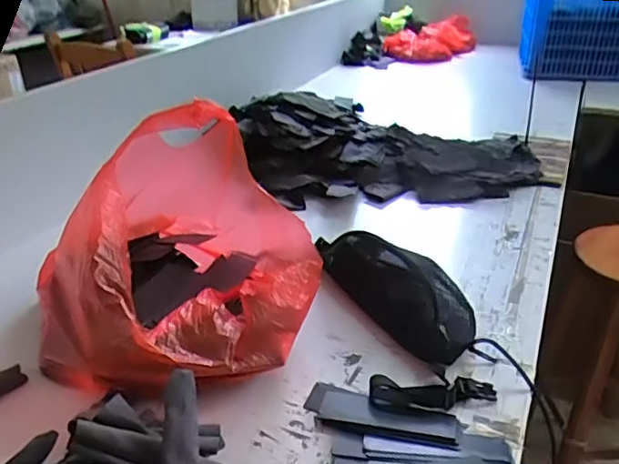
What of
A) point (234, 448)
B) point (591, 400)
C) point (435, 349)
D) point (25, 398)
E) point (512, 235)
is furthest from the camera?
point (591, 400)

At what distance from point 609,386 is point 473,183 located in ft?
2.296

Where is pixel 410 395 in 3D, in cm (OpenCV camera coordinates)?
(11.7, 18.9, 65.1)

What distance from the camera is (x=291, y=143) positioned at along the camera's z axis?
4.101ft

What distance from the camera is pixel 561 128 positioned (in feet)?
5.558

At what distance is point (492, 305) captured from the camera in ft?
2.739

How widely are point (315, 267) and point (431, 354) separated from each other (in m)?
0.233

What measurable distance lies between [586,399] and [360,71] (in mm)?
1398

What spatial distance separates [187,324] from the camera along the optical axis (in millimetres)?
648

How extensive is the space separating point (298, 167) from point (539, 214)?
50.2cm

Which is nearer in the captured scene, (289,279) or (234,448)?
(234,448)

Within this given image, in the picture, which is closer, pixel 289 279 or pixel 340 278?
pixel 289 279

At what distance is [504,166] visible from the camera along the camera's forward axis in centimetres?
121.2

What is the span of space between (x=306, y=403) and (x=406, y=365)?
0.142 m

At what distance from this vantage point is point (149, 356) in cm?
61.6

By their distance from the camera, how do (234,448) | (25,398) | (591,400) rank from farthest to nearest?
(591,400), (25,398), (234,448)

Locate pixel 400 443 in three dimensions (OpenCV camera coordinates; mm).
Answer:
(96, 223, 595)

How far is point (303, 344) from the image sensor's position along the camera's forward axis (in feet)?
2.442

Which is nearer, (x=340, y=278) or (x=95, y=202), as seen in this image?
(x=95, y=202)

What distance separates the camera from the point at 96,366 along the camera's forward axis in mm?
637

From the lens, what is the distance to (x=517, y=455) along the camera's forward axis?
1.959 ft

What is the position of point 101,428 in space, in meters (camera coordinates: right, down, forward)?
(-0.187, 0.177, 0.507)

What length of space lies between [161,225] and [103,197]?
17.4 centimetres
